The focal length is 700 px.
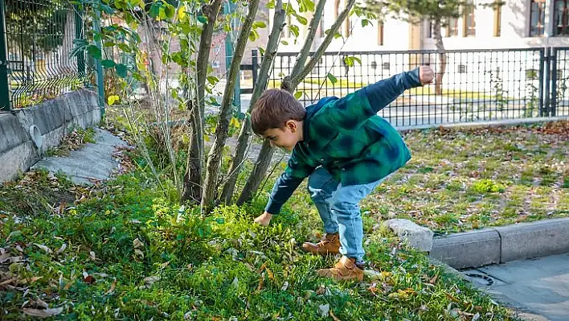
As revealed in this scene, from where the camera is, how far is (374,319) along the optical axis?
12.1 feet

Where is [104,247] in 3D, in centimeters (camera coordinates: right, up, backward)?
(-101, -49, -394)

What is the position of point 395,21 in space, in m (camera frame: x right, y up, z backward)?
(5.23, 6.54, -33.00)

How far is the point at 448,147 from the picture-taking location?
33.2ft

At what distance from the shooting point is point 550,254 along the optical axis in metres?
5.73

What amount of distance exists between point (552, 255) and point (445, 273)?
158cm

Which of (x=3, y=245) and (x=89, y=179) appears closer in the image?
(x=3, y=245)

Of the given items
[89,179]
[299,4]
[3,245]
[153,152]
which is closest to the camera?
[3,245]

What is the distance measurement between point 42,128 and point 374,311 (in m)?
3.79

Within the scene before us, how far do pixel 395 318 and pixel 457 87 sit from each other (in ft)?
75.8

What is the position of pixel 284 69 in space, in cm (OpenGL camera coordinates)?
(-1, 187, -1446)

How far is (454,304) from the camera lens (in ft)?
13.3

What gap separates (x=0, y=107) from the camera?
226 inches

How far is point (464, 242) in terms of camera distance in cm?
536

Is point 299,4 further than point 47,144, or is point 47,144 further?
point 47,144

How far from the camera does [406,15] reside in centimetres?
3134

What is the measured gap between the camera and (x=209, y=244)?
419cm

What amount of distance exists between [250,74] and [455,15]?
1456cm

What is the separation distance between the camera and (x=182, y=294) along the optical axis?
3.50 m

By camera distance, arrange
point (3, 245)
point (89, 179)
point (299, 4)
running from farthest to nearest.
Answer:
point (89, 179)
point (299, 4)
point (3, 245)

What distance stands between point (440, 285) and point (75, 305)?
2.19 m

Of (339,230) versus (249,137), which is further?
(249,137)

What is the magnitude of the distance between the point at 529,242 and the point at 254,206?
2290mm
